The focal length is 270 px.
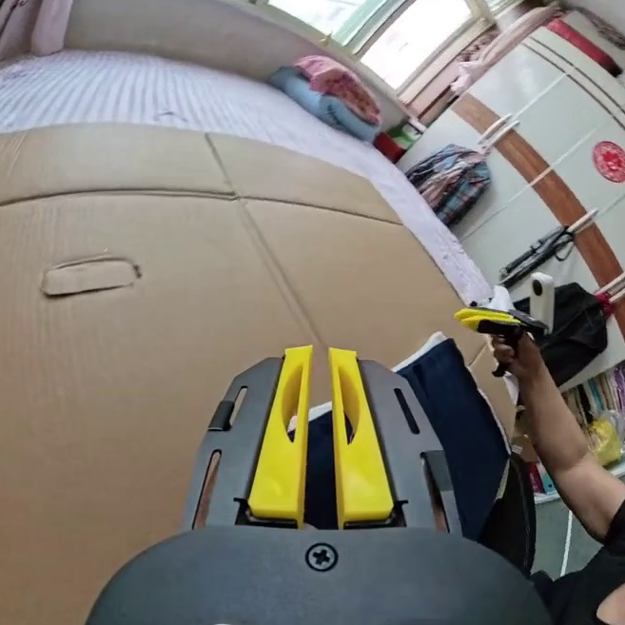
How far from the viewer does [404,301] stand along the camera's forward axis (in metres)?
0.859

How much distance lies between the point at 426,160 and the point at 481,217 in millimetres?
988

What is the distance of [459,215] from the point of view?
2908 millimetres

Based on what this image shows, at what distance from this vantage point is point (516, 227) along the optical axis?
255.1cm

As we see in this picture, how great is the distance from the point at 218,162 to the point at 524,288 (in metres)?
3.268

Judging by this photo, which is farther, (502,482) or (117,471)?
(502,482)

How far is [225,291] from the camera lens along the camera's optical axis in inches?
18.98

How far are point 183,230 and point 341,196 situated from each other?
764 millimetres

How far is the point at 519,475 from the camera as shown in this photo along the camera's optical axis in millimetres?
726

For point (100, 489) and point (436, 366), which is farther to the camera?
point (436, 366)

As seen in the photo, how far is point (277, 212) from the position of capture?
2.417ft

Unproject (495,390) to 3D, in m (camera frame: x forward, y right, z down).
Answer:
(0.942, 0.774, 0.304)

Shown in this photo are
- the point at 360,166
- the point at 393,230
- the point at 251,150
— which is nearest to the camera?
the point at 251,150

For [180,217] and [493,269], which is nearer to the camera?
[180,217]

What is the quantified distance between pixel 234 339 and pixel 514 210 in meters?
3.494

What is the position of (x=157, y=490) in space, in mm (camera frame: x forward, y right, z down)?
(240, -187, 205)

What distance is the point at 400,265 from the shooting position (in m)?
1.007

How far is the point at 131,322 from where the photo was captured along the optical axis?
34.7cm

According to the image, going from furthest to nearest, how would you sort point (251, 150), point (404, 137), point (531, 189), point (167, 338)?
point (404, 137) > point (531, 189) > point (251, 150) > point (167, 338)

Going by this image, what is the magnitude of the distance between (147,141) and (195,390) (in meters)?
0.740

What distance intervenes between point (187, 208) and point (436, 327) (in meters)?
0.841

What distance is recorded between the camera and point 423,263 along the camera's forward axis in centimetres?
118.9

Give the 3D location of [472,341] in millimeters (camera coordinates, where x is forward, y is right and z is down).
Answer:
(1039, 694, 110)
